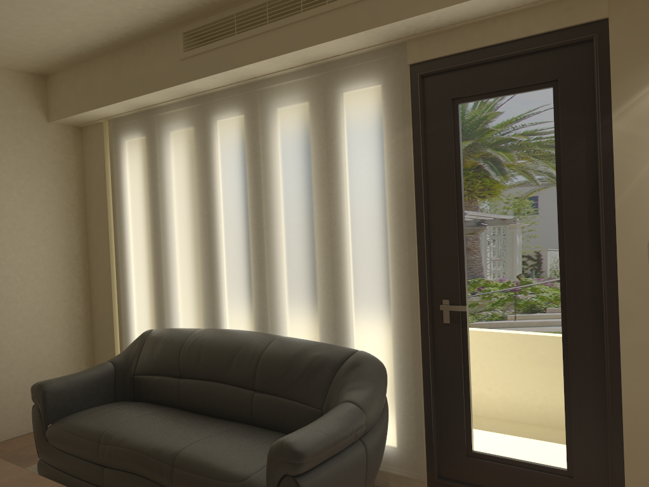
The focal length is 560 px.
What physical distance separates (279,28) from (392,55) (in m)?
0.69

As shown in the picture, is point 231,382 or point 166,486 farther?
point 231,382

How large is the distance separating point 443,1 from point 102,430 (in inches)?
118

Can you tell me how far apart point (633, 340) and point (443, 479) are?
4.26 feet

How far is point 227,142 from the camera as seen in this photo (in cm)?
399

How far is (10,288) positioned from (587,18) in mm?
4480

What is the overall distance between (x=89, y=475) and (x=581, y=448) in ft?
8.98

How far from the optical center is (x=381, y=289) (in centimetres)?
330

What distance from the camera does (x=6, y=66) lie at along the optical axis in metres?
4.53

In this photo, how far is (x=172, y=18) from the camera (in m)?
3.71

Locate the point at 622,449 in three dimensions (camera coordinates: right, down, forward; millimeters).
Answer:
(1382, 956, 2605)

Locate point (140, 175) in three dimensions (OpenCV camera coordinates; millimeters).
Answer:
(-1504, -551, 4592)

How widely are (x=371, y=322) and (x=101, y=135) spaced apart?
3.08 meters

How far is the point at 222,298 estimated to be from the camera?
4.09 meters

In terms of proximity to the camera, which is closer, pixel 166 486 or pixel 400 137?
pixel 166 486

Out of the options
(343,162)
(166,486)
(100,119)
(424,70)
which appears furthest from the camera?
(100,119)

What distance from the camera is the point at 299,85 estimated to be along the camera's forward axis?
11.8 feet

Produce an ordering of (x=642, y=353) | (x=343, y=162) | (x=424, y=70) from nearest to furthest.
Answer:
(x=642, y=353), (x=424, y=70), (x=343, y=162)

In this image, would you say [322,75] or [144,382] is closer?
[322,75]

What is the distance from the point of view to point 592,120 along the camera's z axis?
2.64 m

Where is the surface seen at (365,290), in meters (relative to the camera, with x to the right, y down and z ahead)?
(0.25, 0.28, 3.37)

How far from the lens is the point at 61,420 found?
359 centimetres

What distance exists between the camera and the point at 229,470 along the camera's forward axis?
105 inches
